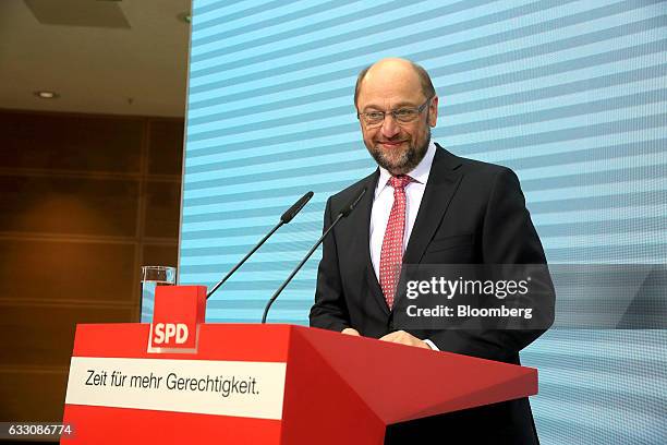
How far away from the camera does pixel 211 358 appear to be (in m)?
1.03

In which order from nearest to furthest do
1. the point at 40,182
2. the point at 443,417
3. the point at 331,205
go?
the point at 443,417 < the point at 331,205 < the point at 40,182

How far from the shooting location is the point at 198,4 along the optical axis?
3.41 meters

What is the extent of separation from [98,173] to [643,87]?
5597 mm

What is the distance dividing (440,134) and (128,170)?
4.94 m

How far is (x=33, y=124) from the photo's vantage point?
22.9 feet

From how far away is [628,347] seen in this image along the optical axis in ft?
6.81

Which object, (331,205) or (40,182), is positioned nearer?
(331,205)

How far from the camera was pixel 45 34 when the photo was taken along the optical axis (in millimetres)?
5348

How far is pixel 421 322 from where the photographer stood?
170cm

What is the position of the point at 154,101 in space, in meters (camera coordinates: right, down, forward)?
(-1.52, -1.02, 6.61)

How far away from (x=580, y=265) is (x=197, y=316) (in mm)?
1409

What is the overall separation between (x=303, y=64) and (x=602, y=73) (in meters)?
1.17

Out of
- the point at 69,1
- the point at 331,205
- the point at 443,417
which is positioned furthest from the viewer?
the point at 69,1

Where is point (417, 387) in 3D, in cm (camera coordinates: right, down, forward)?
(12, 23, 107)

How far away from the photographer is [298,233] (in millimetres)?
2801

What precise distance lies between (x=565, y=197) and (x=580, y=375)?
501mm

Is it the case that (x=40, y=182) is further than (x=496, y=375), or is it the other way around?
(x=40, y=182)

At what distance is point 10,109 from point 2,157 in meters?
0.44

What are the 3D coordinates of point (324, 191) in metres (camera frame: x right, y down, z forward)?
(-0.03, -0.11, 2.79)

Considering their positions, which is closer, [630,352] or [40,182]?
[630,352]

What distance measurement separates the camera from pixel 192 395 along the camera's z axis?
1.03 m

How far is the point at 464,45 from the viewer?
99.7 inches
